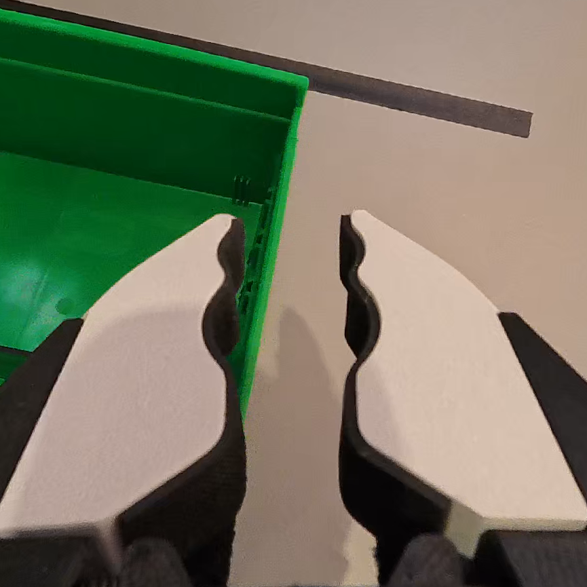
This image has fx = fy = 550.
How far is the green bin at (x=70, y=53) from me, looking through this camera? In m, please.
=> 0.252 metres
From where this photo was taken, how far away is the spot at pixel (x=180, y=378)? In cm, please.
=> 8.4 centimetres
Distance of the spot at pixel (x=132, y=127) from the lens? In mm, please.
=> 291 millimetres
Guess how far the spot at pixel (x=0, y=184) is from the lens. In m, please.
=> 0.320 metres
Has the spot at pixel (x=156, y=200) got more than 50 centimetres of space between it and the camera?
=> no
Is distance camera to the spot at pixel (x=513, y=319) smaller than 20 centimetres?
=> yes
